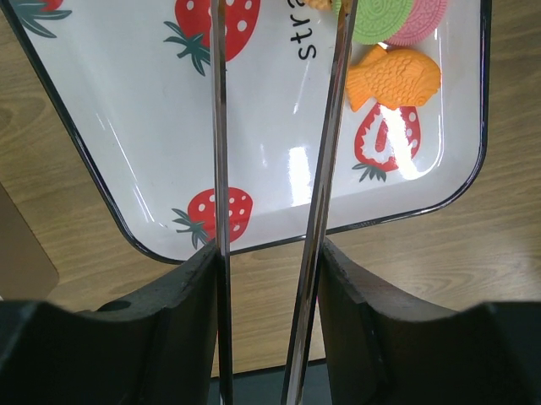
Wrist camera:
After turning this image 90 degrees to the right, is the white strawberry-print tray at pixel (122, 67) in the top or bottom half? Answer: Top
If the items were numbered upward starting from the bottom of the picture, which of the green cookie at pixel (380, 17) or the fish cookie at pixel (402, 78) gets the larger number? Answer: The green cookie
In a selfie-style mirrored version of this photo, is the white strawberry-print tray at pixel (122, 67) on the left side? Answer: No
